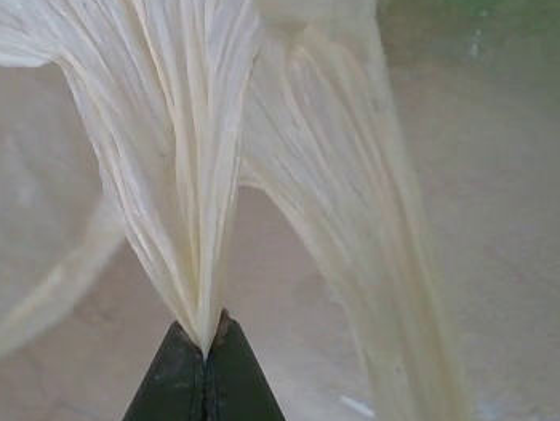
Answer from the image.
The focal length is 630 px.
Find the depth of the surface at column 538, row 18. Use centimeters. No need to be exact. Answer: 22 centimeters.
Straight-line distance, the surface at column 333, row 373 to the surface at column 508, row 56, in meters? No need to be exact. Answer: 0.12 meters.
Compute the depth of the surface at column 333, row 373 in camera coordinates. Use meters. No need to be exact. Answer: 0.23 meters.
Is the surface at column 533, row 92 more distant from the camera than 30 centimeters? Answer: No.
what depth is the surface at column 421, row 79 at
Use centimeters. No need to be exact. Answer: 23 centimeters.
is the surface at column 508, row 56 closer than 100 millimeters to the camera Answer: No.
